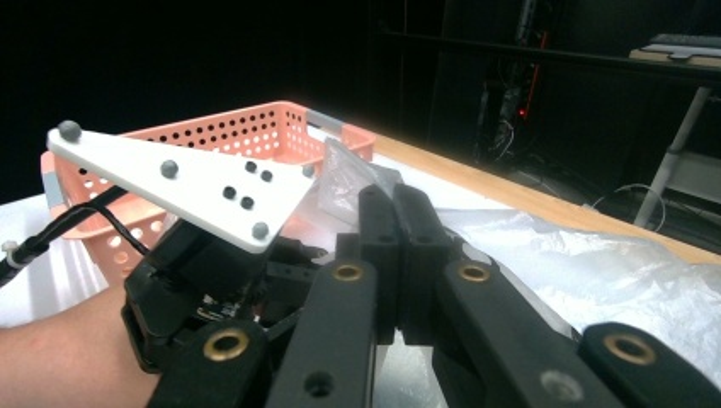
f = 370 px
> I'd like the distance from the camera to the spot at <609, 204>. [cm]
156.5 cm
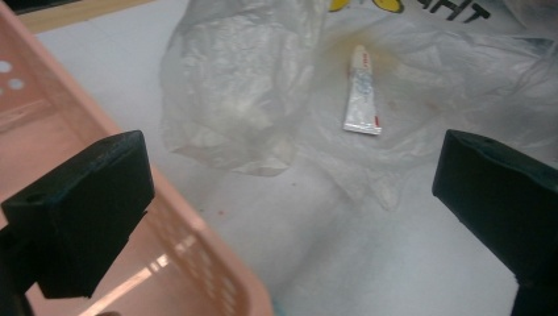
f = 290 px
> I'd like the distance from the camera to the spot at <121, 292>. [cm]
16.5 cm
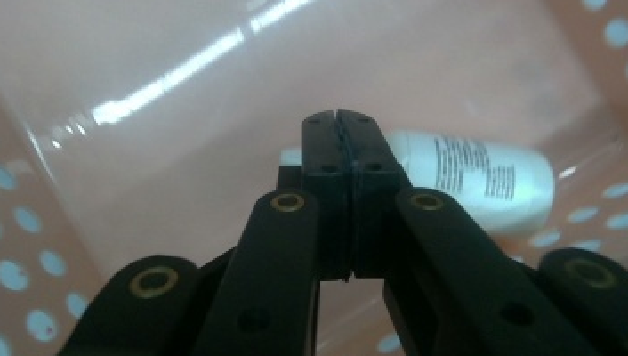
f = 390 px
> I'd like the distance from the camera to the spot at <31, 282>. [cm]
10.9 cm
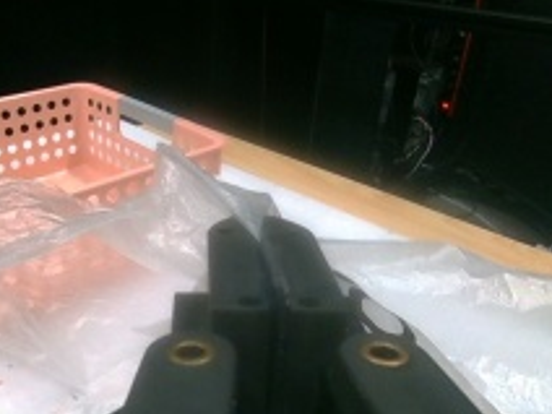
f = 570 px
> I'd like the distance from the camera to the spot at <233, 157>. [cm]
63.3 cm
